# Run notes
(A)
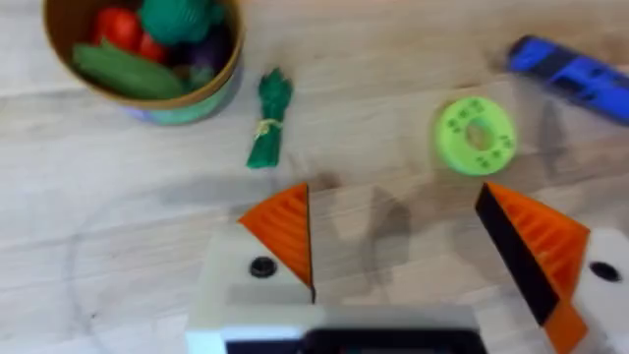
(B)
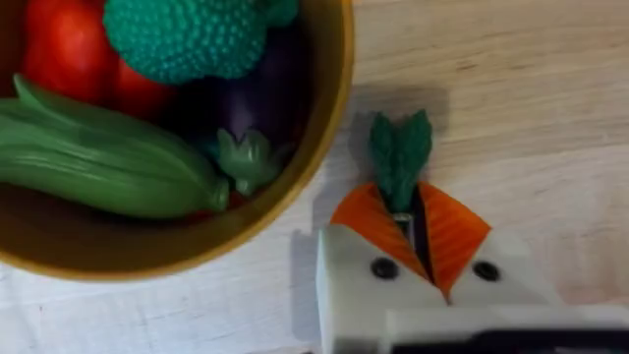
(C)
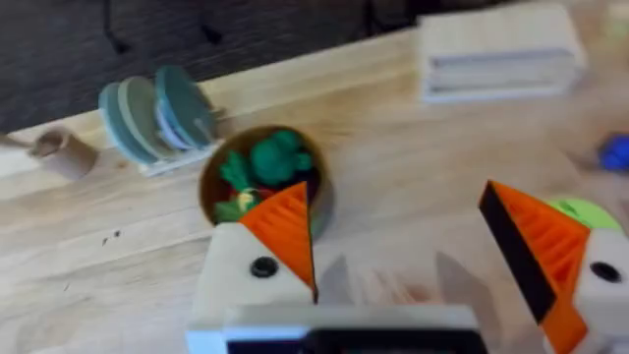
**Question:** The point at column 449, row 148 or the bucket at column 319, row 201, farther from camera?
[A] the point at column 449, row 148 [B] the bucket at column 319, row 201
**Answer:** [A] the point at column 449, row 148

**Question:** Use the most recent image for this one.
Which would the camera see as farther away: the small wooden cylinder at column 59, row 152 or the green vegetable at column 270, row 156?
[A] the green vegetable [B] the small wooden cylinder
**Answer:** [B] the small wooden cylinder

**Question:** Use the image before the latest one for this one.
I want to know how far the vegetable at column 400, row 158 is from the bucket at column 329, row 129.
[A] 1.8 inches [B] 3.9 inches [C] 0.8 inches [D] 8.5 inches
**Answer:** [B] 3.9 inches

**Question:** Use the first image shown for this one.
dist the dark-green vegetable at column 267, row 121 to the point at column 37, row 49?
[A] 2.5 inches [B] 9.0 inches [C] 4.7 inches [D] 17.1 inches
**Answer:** [B] 9.0 inches

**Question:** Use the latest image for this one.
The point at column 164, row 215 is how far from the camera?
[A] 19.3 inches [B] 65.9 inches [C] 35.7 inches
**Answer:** [A] 19.3 inches

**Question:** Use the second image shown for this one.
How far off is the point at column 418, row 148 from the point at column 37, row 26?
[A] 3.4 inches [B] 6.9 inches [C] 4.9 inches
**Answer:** [B] 6.9 inches

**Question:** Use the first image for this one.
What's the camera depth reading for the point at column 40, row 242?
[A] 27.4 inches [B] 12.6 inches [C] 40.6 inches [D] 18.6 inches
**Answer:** [B] 12.6 inches

